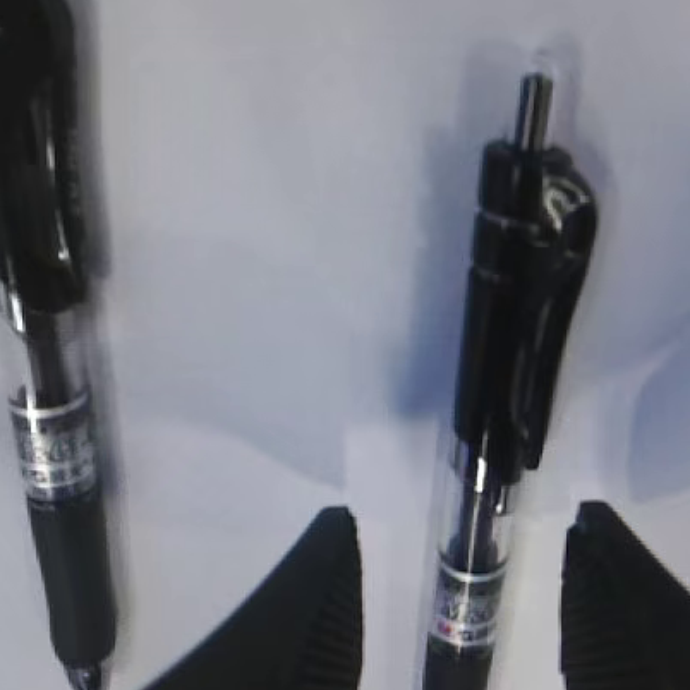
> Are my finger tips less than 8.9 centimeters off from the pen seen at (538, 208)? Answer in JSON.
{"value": true}
